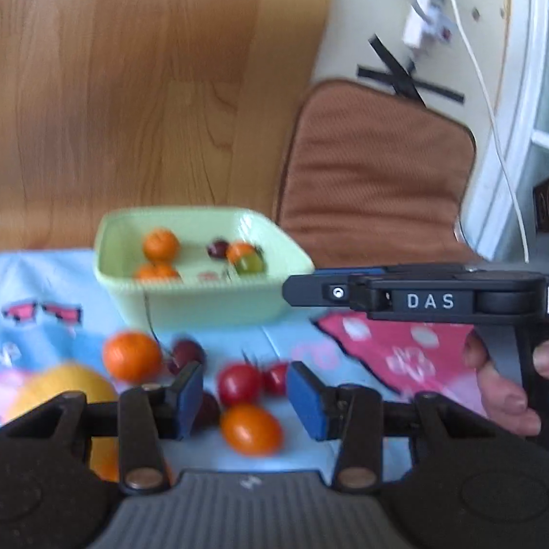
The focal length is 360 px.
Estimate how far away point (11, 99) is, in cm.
30.4
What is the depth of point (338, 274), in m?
0.193
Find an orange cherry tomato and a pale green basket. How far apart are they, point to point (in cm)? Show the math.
Orange cherry tomato: pixel (250, 428), depth: about 18.1 cm
Pale green basket: pixel (191, 302), depth: about 25.6 cm
Difference in the image plane: about 7.7 cm
Depth difference = 25.6 - 18.1 = 7.5 cm
Straight-line distance = sqrt(difference in the image plane^2 + depth difference^2) = sqrt(7.7^2 + 7.5^2) = 10.7 cm
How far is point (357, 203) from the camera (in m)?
0.510
